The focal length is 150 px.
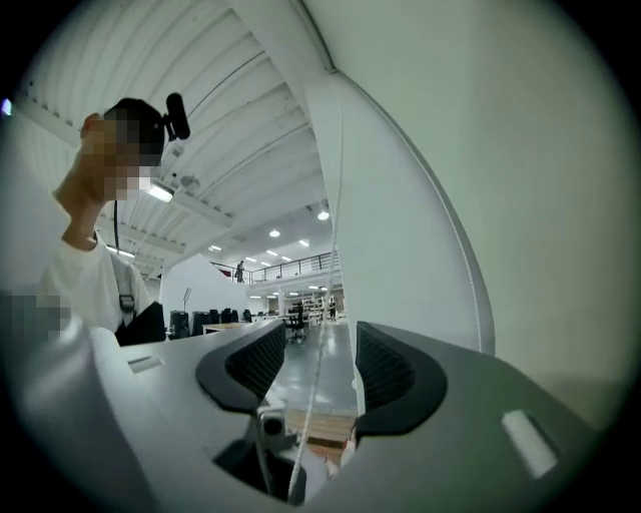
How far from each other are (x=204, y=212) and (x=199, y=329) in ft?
10.62

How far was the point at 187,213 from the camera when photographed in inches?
72.88

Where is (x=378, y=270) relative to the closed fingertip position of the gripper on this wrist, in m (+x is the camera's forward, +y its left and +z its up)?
(0.109, -0.092, 0.030)

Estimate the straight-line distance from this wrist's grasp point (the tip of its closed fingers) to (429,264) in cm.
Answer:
18.4

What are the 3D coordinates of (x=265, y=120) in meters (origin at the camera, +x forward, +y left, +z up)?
(1.004, 0.474, 1.157)

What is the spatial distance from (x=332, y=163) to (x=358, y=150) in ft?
0.21

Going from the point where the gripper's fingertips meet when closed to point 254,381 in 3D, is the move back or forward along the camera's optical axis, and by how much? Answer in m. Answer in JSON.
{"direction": "back", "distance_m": 0.050}

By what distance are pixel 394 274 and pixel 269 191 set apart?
199.7 centimetres

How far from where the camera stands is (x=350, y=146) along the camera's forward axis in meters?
0.29

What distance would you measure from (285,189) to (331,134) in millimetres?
1689

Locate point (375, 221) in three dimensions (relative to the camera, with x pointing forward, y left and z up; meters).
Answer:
(0.234, -0.088, 0.053)

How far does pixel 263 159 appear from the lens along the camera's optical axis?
4.540 ft

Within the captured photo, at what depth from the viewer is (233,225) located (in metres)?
2.11

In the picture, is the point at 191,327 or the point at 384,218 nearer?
the point at 384,218

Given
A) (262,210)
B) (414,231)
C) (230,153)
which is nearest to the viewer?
(414,231)

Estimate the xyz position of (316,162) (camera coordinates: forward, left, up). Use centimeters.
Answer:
(152.0, 4.3, 101.8)

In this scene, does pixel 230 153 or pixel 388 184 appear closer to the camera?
pixel 388 184

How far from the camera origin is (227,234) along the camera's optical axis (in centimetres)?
223.4

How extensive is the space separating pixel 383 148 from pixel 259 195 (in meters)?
1.96

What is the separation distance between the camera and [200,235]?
236.7 cm

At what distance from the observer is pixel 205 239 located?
2.31 m

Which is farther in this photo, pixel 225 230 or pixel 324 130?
pixel 225 230

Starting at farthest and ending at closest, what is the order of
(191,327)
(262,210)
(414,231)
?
(191,327), (262,210), (414,231)

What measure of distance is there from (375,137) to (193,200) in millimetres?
2310

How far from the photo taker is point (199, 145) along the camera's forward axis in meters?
1.03

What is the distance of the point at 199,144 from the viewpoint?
3.360 ft

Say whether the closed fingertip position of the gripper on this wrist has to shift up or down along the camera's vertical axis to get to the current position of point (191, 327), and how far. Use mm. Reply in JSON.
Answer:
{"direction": "down", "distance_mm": 1814}
